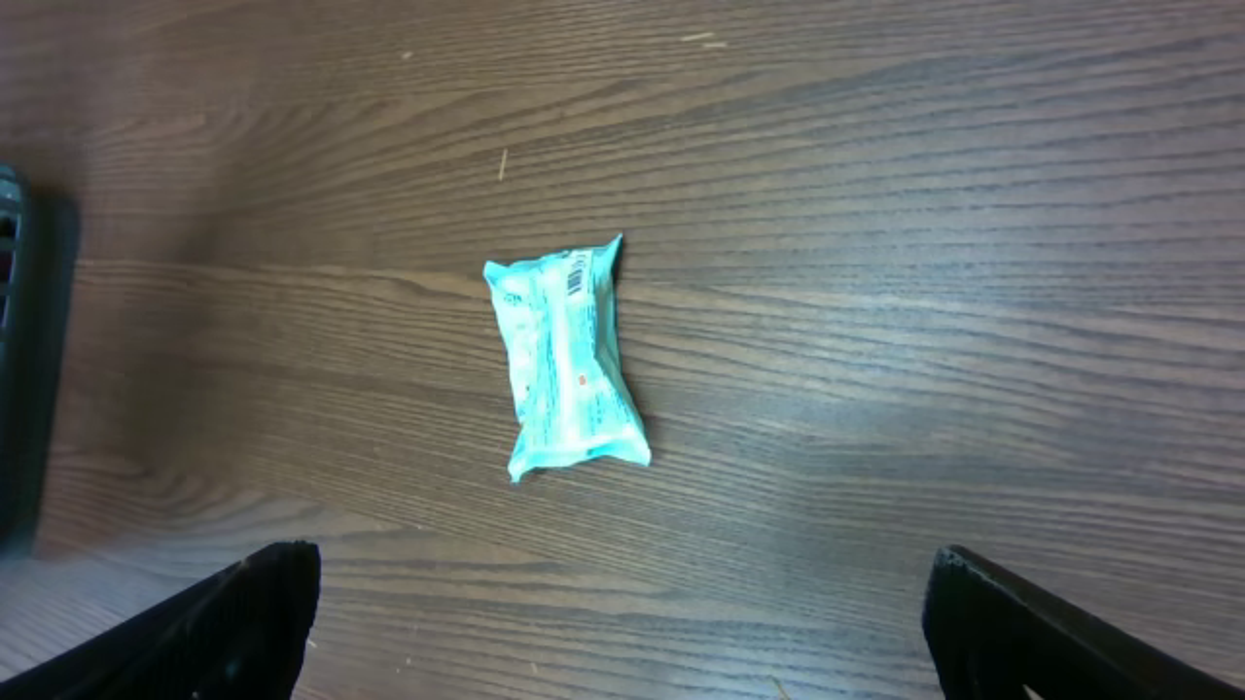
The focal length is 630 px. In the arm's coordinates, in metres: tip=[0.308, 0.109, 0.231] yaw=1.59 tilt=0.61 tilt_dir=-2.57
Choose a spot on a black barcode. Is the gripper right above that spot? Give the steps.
Black barcode: pixel (580, 261)
Going straight down, the gripper lands at: (783, 452)
Offset right in the image ≈ -0.106 m
Offset up in the image ≈ 0.103 m
Image right, in the arm's axes = (cos(yaw), sin(yaw)) = (cos(1.59), sin(1.59)) = (-0.019, 1.000)
Image up, in the arm's axes = (-sin(yaw), cos(yaw)) = (-1.000, -0.019)
Move = offset right × image right + offset up × image up = -0.106 × (-0.019, 1.000) + 0.103 × (-1.000, -0.019) = (-0.101, -0.108) m
New position = tip + move = (0.308, 0.109) + (-0.101, -0.108) = (0.207, 0.001) m
Length of the move = √((-0.101)² + (-0.108)²) = 0.148 m
Lined up (within 0.02 m)? 0.148 ≥ 0.02, so no
